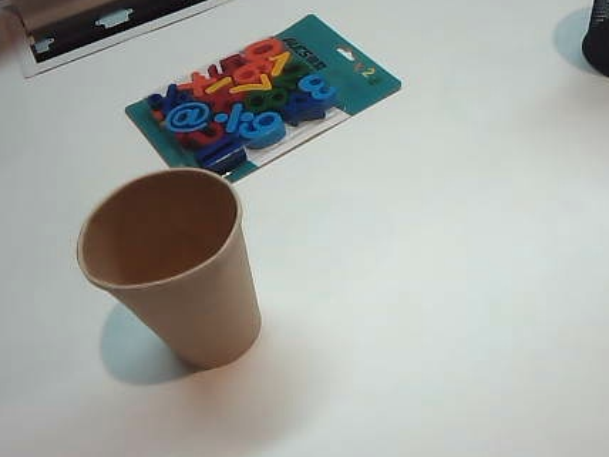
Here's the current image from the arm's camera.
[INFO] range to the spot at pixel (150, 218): 34cm
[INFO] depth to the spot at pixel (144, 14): 61cm
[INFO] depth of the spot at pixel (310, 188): 44cm
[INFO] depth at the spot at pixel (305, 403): 34cm
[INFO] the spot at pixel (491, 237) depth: 38cm
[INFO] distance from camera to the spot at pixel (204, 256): 37cm
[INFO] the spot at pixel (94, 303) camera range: 40cm
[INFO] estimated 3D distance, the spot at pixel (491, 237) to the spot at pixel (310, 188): 13cm
